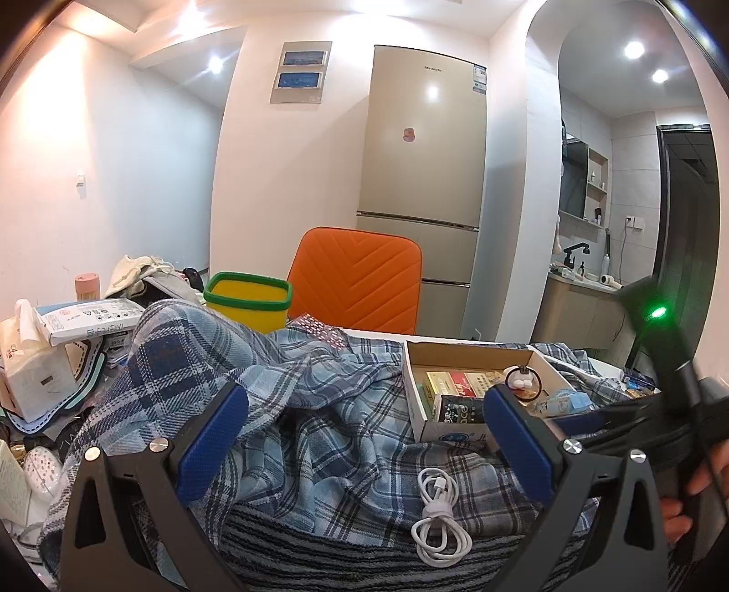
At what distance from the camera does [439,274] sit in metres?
1.152

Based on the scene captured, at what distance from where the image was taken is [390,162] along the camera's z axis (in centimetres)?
101.1

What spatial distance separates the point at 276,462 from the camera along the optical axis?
187 mm

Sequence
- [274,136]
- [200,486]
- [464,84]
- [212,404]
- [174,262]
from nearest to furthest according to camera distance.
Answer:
[200,486], [212,404], [464,84], [274,136], [174,262]

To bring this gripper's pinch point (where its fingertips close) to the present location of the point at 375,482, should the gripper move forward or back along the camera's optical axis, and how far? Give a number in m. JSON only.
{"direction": "forward", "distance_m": 0.073}

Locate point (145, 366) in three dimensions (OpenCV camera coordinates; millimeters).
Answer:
(-92, 26, 90)

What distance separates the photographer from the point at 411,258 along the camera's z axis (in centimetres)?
68.7

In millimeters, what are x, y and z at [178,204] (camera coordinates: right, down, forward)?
(-2063, -1109, 2477)

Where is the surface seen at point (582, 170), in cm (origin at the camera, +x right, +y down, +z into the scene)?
(158.1, -96.9, 137.9)

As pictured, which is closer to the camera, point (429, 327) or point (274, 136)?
point (429, 327)

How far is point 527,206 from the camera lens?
44.63 inches

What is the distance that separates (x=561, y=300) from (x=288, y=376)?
157.3 centimetres

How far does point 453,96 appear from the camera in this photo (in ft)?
2.999

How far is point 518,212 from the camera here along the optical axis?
117.7 cm

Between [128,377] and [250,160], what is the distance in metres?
1.728

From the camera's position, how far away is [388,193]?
1049 millimetres

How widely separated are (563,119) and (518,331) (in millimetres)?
1656

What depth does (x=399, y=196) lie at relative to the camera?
1054mm

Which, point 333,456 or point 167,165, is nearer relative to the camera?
point 333,456

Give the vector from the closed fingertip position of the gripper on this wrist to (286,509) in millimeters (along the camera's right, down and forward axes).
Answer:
(-57, 118, 30)

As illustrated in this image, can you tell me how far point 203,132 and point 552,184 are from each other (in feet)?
11.494

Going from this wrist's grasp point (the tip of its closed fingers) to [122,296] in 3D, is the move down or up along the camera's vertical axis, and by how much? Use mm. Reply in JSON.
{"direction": "up", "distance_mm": 46}

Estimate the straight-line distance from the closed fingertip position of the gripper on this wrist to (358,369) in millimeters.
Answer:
270

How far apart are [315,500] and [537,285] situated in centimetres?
144.9

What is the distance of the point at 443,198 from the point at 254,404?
111.2 centimetres

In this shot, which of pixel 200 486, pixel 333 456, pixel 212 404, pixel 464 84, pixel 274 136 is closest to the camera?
pixel 200 486
